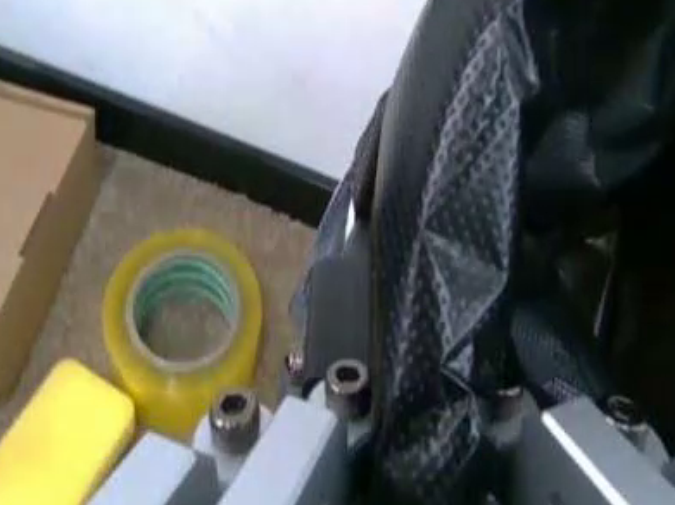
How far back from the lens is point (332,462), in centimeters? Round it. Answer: I'd estimate 8 cm.
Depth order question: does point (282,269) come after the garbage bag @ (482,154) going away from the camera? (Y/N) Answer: Y.
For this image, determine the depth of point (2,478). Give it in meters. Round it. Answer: Around 0.36 m.
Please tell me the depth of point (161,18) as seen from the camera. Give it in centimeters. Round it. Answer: It's about 45 cm away.
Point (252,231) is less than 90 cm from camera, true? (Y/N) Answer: Y.
